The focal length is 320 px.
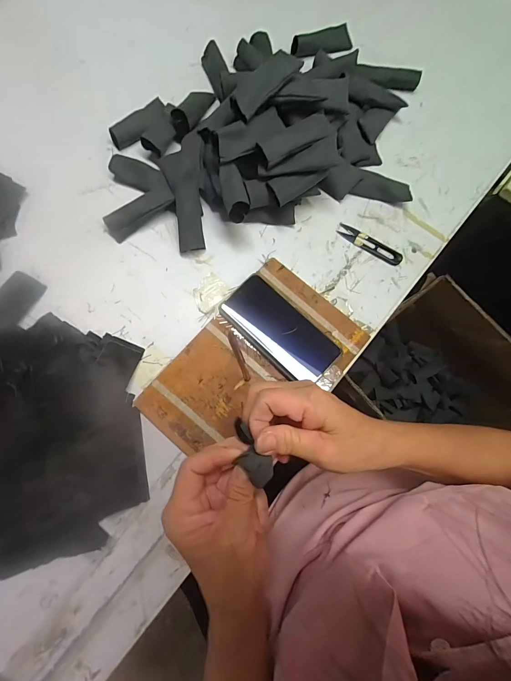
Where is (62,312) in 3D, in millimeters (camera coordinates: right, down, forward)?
(-265, -38, 433)

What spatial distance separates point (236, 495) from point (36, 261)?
439mm

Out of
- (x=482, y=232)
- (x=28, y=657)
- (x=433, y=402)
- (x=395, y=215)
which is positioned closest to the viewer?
(x=28, y=657)

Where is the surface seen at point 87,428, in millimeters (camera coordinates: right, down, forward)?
(-203, 107, 383)

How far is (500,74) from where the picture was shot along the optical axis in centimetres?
54.9

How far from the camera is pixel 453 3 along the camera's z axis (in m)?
0.563

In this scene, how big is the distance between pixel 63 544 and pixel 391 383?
79.9 centimetres

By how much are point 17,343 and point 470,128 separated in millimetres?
736

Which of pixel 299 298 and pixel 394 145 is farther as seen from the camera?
pixel 394 145

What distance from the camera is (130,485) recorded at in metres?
0.388

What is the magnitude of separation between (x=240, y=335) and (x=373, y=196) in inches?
11.56

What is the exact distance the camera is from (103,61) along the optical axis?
21.23 inches

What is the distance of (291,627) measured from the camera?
0.256 metres

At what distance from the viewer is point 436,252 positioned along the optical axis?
45.9 cm

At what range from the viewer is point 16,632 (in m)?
0.354

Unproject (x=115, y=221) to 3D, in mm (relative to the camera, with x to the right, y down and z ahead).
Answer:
(-199, -170, 449)

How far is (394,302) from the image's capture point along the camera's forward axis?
443mm

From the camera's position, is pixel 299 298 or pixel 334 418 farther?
pixel 299 298

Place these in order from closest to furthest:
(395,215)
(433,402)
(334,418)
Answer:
(334,418) < (395,215) < (433,402)

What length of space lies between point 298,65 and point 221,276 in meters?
0.283

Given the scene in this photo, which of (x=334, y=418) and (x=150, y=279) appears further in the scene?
(x=150, y=279)

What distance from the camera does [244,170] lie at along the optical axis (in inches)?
16.79

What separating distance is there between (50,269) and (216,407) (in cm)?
30.8
